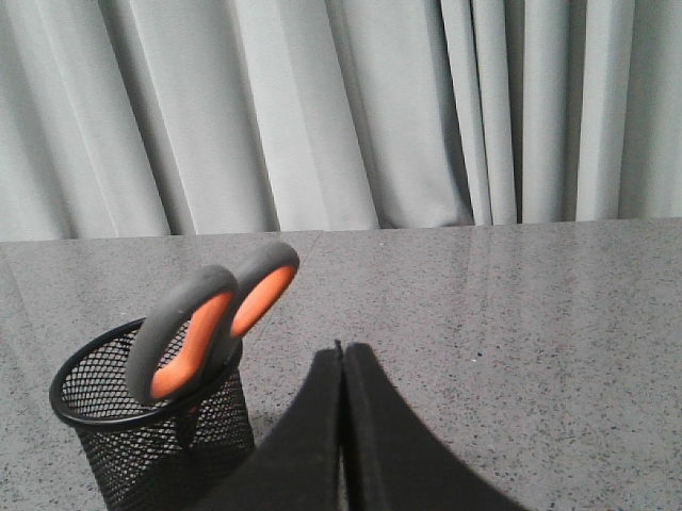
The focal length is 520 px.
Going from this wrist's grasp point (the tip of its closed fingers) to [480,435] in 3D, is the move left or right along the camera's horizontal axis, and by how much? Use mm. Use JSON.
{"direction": "right", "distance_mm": 79}

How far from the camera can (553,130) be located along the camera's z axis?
0.592m

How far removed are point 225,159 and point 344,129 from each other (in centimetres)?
15.9

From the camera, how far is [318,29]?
1.886 ft

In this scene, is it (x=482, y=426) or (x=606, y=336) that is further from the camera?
(x=606, y=336)

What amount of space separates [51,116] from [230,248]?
32.1 centimetres

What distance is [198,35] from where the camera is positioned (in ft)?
1.988

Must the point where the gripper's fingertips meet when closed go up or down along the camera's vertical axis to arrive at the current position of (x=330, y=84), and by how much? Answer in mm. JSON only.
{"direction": "up", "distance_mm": 214}

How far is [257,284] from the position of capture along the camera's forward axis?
0.208 meters

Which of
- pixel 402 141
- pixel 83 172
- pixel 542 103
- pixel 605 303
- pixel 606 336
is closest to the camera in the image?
pixel 606 336

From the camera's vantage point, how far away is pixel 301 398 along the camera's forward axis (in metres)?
0.089

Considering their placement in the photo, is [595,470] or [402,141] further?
[402,141]

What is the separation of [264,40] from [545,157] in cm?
34.4

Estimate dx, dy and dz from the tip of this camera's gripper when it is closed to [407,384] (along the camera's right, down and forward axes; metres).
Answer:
(0.043, 0.066, 0.245)

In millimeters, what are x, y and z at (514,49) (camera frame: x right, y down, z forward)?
(185, -214, 576)

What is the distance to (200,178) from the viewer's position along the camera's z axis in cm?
66.7

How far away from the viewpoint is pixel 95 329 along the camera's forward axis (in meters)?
0.488

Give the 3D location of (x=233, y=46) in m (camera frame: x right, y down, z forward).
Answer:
(-0.132, -0.236, 0.626)

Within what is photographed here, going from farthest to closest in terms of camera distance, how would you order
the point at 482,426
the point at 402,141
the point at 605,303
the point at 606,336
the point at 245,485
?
the point at 402,141, the point at 605,303, the point at 606,336, the point at 482,426, the point at 245,485

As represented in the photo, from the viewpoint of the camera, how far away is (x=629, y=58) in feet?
1.764

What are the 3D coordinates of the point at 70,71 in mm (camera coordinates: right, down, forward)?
(-325, -204, 623)

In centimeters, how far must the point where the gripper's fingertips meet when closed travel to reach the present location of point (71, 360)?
20.4

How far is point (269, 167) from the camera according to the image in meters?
0.656

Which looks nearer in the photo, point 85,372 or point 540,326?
point 85,372

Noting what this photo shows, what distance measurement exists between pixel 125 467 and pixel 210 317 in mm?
93

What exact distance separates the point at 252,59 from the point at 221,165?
0.138 metres

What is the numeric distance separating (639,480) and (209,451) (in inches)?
8.53
